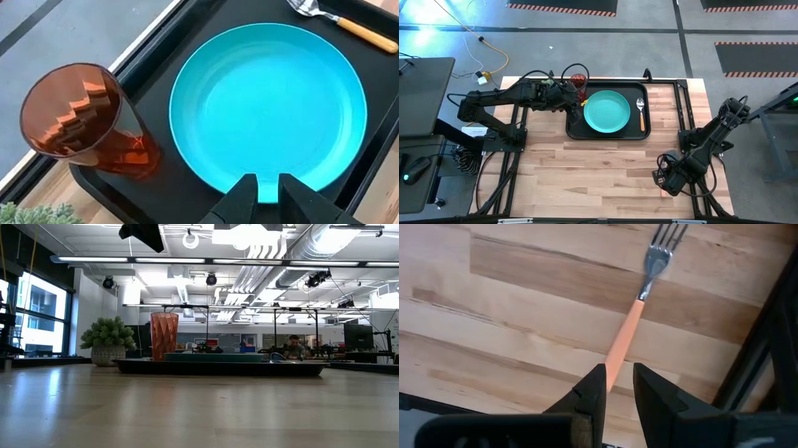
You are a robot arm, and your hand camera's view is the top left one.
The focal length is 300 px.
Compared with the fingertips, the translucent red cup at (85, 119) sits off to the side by 6.9 inches to the left.
